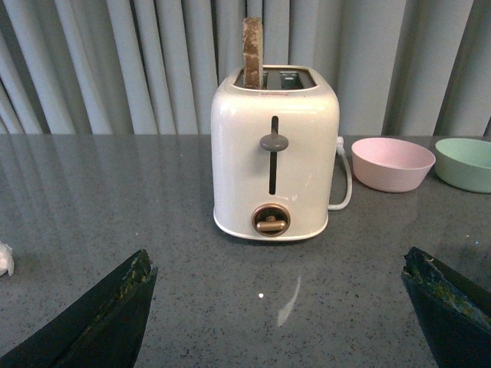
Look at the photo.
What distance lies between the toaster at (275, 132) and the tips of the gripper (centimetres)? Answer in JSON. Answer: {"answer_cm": 18.2}
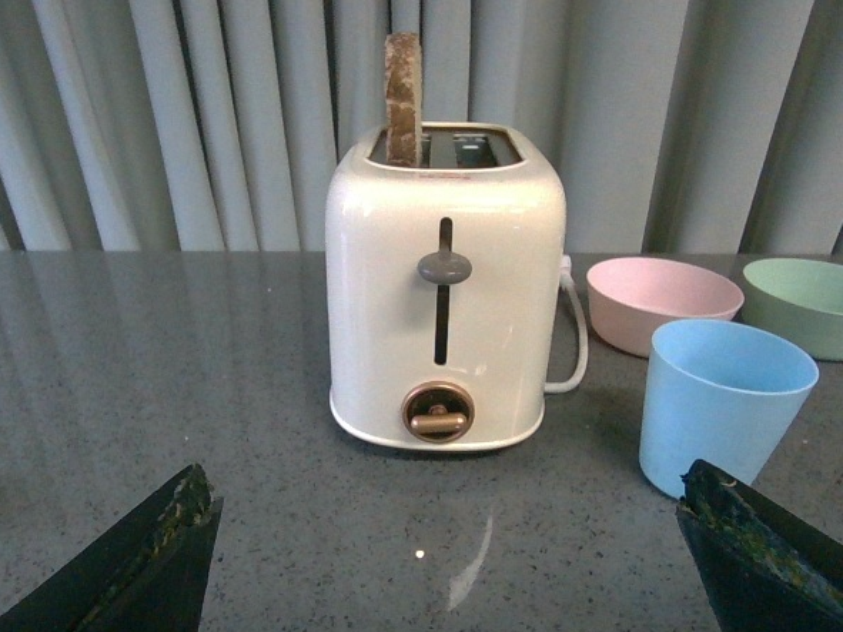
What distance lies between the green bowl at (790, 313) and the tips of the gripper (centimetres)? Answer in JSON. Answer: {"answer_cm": 44.4}
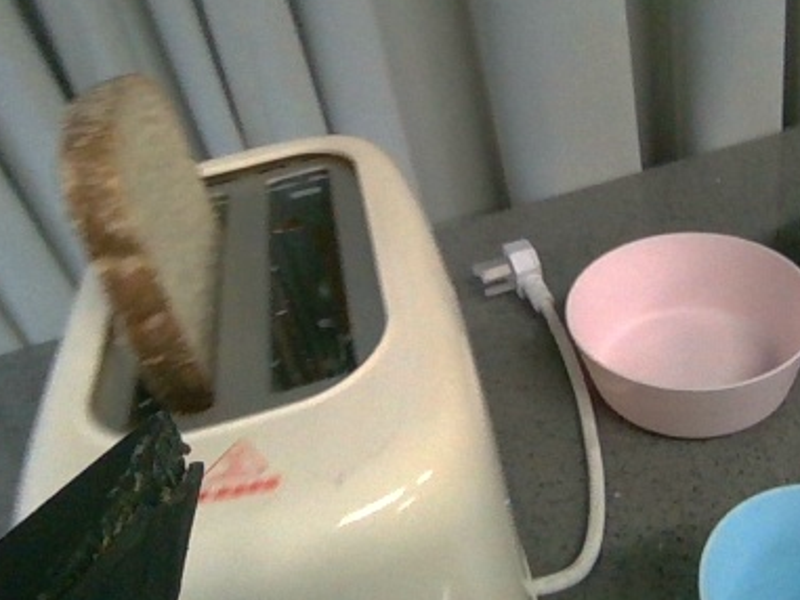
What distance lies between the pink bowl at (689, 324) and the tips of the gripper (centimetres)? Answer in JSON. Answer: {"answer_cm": 36.7}
